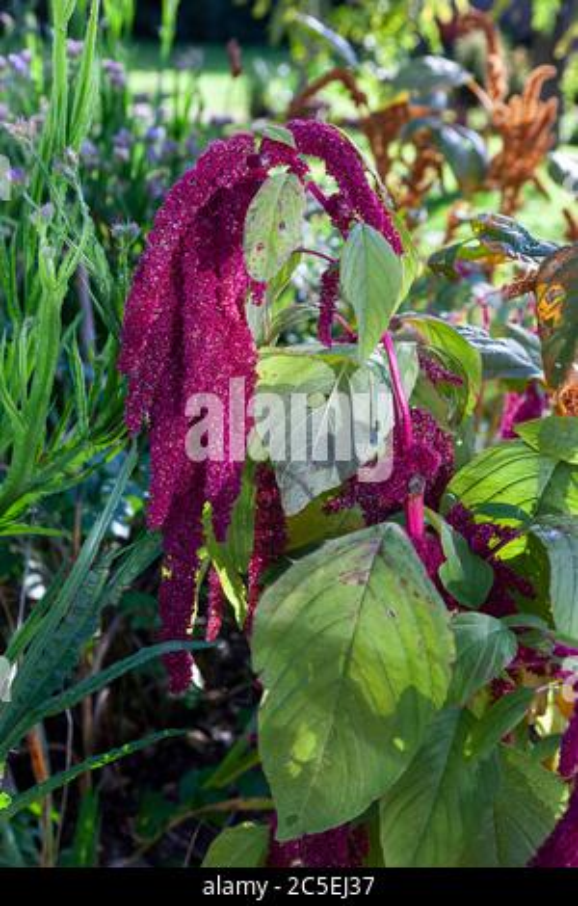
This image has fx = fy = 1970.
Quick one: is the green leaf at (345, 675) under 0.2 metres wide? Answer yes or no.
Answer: Yes
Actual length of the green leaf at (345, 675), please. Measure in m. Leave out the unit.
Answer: 0.159
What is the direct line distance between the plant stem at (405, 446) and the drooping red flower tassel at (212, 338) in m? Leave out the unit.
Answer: 0.131
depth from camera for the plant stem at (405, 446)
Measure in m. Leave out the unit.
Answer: 1.078
